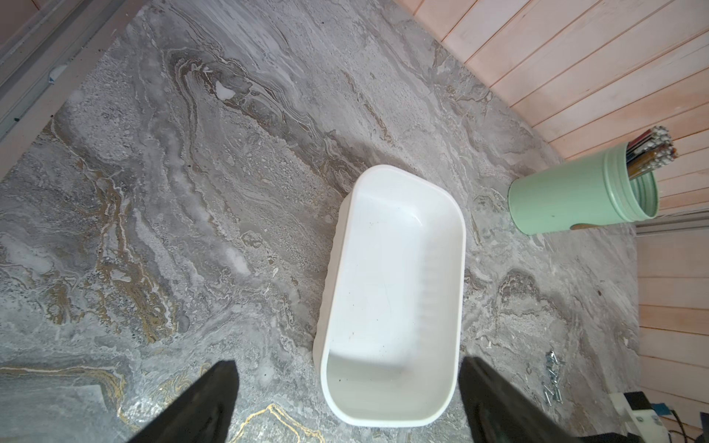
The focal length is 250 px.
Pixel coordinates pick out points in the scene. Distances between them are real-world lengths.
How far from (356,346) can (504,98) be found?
1.755ft

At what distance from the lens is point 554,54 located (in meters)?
0.427

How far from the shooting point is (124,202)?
22.6 cm

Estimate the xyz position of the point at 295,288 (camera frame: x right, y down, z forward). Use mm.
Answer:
(-58, 65, 277)

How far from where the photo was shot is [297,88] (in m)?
0.315

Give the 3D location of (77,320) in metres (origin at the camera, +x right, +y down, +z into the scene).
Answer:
(-0.221, 0.071, 0.202)

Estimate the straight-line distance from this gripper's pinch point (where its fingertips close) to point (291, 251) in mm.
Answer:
198

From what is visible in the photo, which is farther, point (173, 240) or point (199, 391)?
point (173, 240)

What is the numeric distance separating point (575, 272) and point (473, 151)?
33.7 cm

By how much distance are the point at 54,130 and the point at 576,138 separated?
2.739ft

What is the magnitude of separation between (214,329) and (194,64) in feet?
0.857

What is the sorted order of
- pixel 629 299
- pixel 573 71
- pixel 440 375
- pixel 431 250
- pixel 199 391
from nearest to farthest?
pixel 199 391
pixel 440 375
pixel 431 250
pixel 573 71
pixel 629 299

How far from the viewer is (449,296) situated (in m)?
0.317

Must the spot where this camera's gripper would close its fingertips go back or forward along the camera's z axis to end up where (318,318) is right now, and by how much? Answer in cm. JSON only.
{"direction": "forward", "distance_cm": 18.6}

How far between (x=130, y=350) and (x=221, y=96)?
0.246m

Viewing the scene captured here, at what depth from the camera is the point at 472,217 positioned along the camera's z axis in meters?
0.410

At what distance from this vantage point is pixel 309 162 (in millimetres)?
306

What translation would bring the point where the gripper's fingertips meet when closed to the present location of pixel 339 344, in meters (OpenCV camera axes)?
(-0.010, 0.076, 0.189)

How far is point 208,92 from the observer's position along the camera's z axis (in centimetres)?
27.0

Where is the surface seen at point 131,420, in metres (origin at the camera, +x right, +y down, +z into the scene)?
(-0.180, 0.151, 0.205)

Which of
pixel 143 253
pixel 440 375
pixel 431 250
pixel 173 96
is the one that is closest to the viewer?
pixel 143 253

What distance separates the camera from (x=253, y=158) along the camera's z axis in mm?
279

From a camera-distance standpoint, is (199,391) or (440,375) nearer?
(199,391)

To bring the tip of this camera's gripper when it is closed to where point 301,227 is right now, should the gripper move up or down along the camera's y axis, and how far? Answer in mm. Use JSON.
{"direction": "up", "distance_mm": 49}

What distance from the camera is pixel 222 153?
0.874 feet

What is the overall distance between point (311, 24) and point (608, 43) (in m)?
0.469
